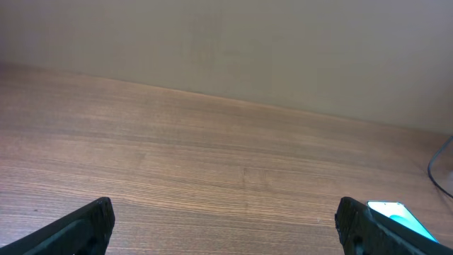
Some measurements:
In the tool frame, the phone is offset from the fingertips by 26.3 cm right, 20.2 cm down and 19.7 cm forward.
